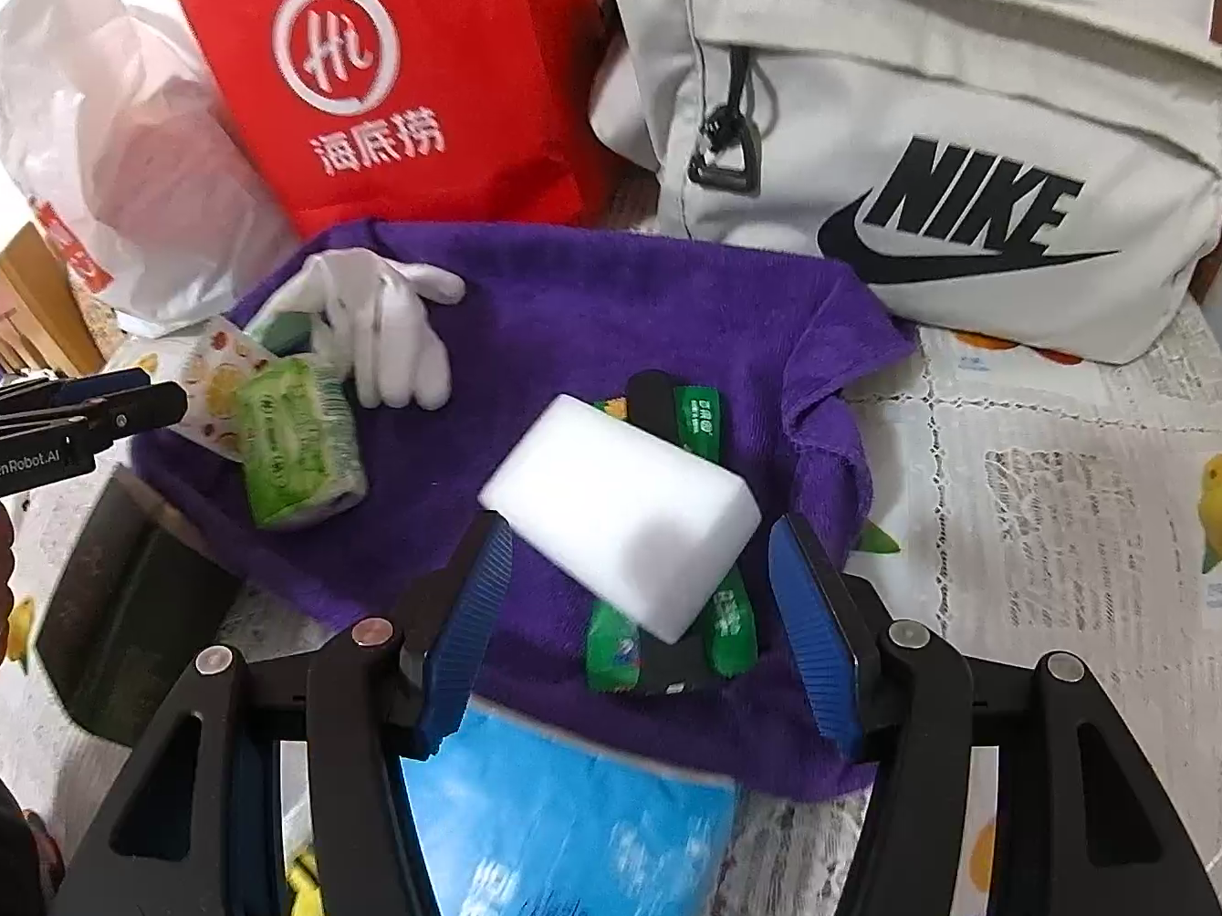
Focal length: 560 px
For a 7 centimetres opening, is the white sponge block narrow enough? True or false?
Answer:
true
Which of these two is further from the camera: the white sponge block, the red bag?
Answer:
the red bag
